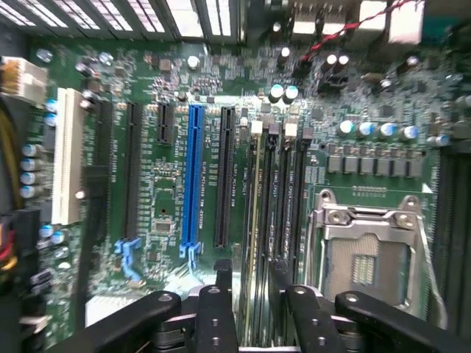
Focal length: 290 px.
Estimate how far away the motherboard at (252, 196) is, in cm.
19.2
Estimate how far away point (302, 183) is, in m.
0.19
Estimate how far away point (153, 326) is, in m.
0.09
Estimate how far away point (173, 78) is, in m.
0.19
